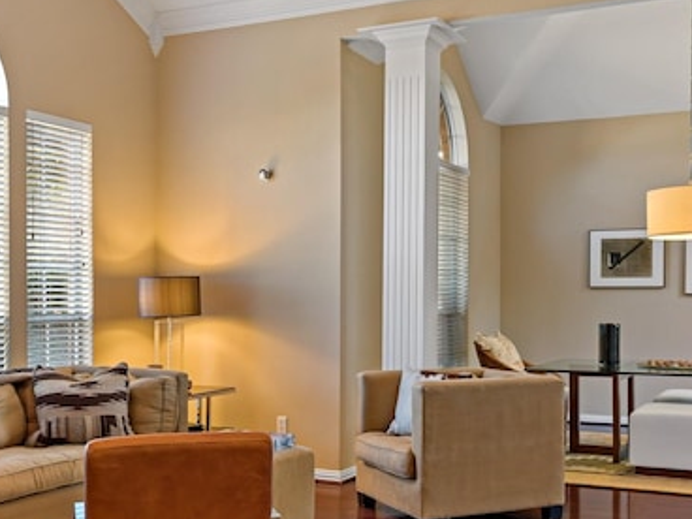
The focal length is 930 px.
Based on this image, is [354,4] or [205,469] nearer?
[205,469]

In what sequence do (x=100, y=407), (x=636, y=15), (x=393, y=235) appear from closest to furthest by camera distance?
(x=100, y=407) < (x=393, y=235) < (x=636, y=15)

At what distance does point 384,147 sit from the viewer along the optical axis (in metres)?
6.10

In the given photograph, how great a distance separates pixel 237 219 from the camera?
6.35 metres

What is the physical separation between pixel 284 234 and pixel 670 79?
12.7ft

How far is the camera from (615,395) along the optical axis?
21.4 feet

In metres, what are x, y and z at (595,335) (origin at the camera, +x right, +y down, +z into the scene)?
(2.28, 0.70, 8.43)

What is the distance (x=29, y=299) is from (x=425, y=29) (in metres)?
2.91

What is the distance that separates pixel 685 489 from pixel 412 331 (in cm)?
193

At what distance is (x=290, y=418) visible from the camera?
6.11 meters

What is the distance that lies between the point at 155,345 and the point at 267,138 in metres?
1.63

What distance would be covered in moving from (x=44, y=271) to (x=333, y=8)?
2.47 m

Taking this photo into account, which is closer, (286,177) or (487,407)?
(487,407)

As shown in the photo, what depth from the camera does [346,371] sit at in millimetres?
6008

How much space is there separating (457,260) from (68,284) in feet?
11.2

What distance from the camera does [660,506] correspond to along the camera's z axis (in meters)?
5.24

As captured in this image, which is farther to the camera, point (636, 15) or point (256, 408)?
point (636, 15)

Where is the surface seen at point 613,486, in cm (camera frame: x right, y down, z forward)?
(169, 143, 578)

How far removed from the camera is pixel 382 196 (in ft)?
21.3

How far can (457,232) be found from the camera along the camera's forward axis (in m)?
7.96

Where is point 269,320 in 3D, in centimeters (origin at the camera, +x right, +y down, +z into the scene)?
(-51, 41, 621)

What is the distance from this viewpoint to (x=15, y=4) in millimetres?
5543

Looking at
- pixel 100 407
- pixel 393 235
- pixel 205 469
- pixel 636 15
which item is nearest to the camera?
pixel 205 469
